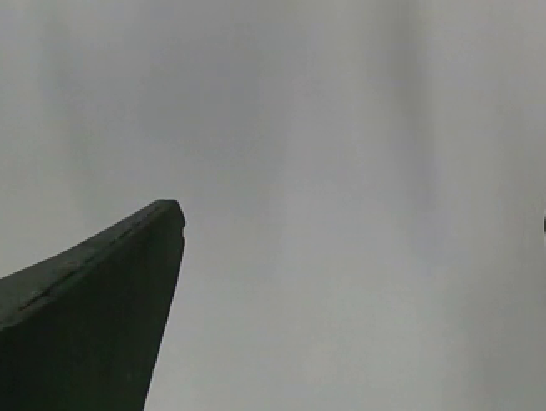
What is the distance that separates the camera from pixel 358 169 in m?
0.277

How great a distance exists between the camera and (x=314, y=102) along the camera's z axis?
0.889 ft

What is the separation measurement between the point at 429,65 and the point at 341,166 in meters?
0.057

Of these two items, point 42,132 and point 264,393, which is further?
point 264,393

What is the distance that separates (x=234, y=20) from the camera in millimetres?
264

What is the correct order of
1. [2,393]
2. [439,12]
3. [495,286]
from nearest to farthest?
1. [2,393]
2. [439,12]
3. [495,286]

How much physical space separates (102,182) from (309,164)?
0.084 meters

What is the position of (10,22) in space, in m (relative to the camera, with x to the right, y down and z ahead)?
(-0.101, -0.072, 0.263)

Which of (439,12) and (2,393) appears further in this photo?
(439,12)

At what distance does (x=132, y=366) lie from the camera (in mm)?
127

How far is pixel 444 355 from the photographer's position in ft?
0.963

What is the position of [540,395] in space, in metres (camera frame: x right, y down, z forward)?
(0.124, 0.089, 0.299)

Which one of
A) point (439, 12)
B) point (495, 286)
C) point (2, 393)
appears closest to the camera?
point (2, 393)

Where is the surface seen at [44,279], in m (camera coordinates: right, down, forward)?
(-0.033, 0.011, 0.104)

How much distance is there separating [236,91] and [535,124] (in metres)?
0.131

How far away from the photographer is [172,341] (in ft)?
0.950

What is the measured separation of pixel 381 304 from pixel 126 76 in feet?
0.473

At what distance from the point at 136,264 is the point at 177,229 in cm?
2.8

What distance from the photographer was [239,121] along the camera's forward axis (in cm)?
27.2

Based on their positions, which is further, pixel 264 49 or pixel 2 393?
pixel 264 49

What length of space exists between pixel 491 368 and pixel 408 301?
0.052m

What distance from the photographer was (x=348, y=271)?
28.5 centimetres

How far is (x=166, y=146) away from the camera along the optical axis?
0.273 meters
